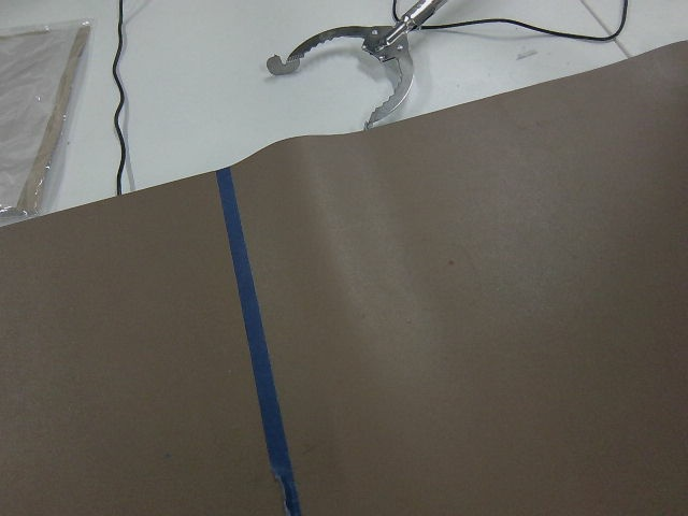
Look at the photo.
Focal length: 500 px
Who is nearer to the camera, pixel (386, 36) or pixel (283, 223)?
Pixel (283, 223) is nearer.
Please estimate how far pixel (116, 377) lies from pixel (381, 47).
Looks like 40.2 cm.
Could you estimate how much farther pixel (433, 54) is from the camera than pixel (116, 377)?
Pixel (433, 54) is farther by 25.3 cm.
